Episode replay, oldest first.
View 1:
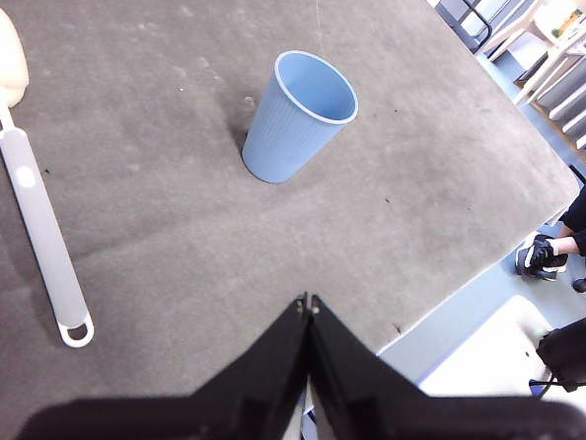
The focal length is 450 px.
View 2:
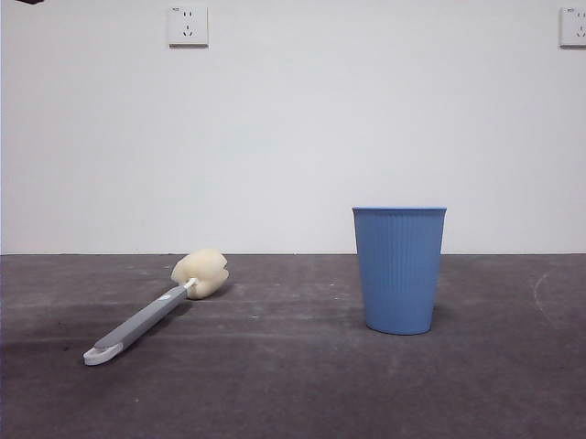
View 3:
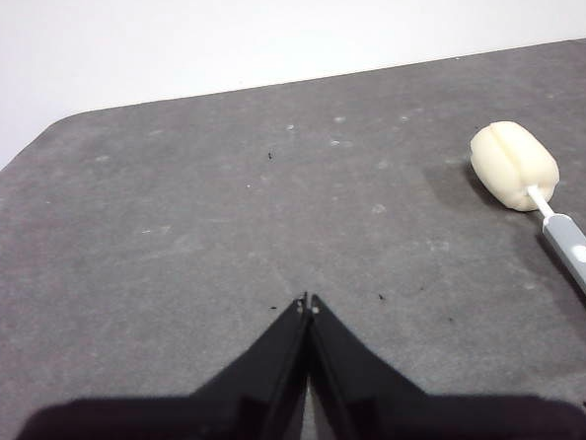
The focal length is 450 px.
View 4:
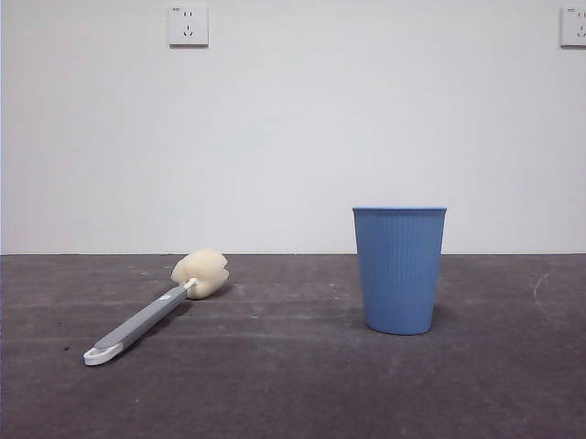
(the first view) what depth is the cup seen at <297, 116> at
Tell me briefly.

Its depth is about 369 mm.

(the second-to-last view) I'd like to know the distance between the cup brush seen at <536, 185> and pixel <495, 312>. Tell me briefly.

The distance is about 122 mm.

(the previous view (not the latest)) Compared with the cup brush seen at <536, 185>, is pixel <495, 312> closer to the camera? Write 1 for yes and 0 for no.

1

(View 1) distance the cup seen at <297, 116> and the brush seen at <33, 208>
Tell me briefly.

203 mm or so.

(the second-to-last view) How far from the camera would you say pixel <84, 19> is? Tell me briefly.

Somewhere near 659 mm.

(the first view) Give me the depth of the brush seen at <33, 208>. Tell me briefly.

The brush seen at <33, 208> sits about 310 mm away.

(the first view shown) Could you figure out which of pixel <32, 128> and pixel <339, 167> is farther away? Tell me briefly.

The more distant is pixel <339, 167>.

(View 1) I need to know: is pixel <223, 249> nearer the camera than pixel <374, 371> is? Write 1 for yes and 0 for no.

0

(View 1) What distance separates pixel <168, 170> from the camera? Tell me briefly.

402 mm.

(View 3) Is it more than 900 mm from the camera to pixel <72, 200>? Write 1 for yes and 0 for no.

0

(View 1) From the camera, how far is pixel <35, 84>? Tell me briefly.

Estimated at 384 mm.

